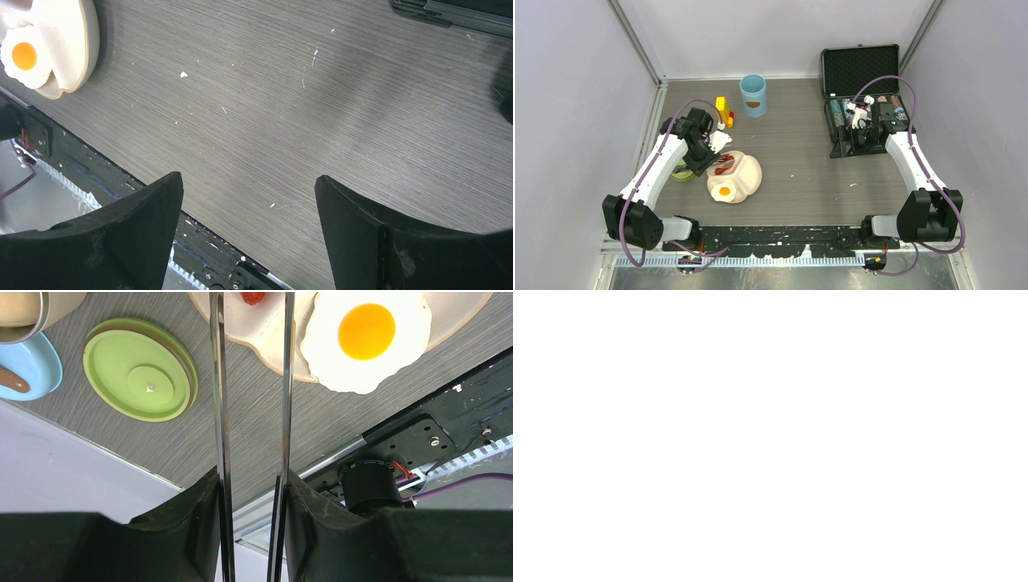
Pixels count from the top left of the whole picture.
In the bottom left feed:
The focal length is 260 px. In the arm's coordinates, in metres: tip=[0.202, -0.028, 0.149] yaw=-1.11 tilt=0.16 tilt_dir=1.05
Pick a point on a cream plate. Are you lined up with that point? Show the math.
Cream plate: pixel (266, 343)
Where the gripper would land: (267, 361)
Offset right in the picture ≈ 0.001 m
Offset up in the picture ≈ 0.032 m
Picture right, in the arm's axes = (cos(yaw), sin(yaw)) = (cos(-1.11), sin(-1.11)) = (0.445, -0.896)
Picture up, in the arm's axes = (-sin(yaw), cos(yaw)) = (0.896, 0.445)
Move = offset right × picture right + offset up × picture up = 0.001 × (0.445, -0.896) + 0.032 × (0.896, 0.445) = (0.029, 0.013) m
New position = tip + move = (0.202, -0.028) + (0.029, 0.013) = (0.231, -0.015) m
Length of the move = √(0.029² + 0.013²) = 0.032 m
Lined up (within 0.02 m)? 0.032 ≥ 0.02, so no
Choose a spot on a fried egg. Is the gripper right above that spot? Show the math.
Fried egg: pixel (365, 334)
Where the gripper would land: (267, 361)
Offset right in the picture ≈ 0.075 m
Offset up in the picture ≈ 0.042 m
Picture right, in the arm's axes = (cos(yaw), sin(yaw)) = (cos(-1.11), sin(-1.11)) = (0.445, -0.896)
Picture up, in the arm's axes = (-sin(yaw), cos(yaw)) = (0.896, 0.445)
Move = offset right × picture right + offset up × picture up = 0.075 × (0.445, -0.896) + 0.042 × (0.896, 0.445) = (0.071, -0.049) m
New position = tip + move = (0.202, -0.028) + (0.071, -0.049) = (0.273, -0.077) m
Length of the move = √(0.071² + (-0.049)²) = 0.086 m
Lined up (within 0.02 m)? 0.086 ≥ 0.02, so no
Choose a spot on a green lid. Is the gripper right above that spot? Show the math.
Green lid: pixel (140, 368)
Where the gripper would land: (267, 361)
Offset right in the picture ≈ -0.123 m
Offset up in the picture ≈ -0.005 m
Picture right, in the arm's axes = (cos(yaw), sin(yaw)) = (cos(-1.11), sin(-1.11)) = (0.445, -0.896)
Picture up, in the arm's axes = (-sin(yaw), cos(yaw)) = (0.896, 0.445)
Move = offset right × picture right + offset up × picture up = -0.123 × (0.445, -0.896) + (-0.005) × (0.896, 0.445) = (-0.059, 0.108) m
New position = tip + move = (0.202, -0.028) + (-0.059, 0.108) = (0.143, 0.080) m
Length of the move = √((-0.059)² + 0.108²) = 0.123 m
Lined up (within 0.02 m)? 0.123 ≥ 0.02, so no
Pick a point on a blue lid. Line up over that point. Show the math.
Blue lid: pixel (27, 365)
Where the gripper would land: (267, 361)
Offset right in the picture ≈ -0.229 m
Offset up in the picture ≈ 0.001 m
Picture right, in the arm's axes = (cos(yaw), sin(yaw)) = (cos(-1.11), sin(-1.11)) = (0.445, -0.896)
Picture up, in the arm's axes = (-sin(yaw), cos(yaw)) = (0.896, 0.445)
Move = offset right × picture right + offset up × picture up = -0.229 × (0.445, -0.896) + 0.001 × (0.896, 0.445) = (-0.101, 0.206) m
New position = tip + move = (0.202, -0.028) + (-0.101, 0.206) = (0.101, 0.178) m
Length of the move = √((-0.101)² + 0.206²) = 0.229 m
Lined up already (within 0.02 m)? 0.229 ≥ 0.02, so no
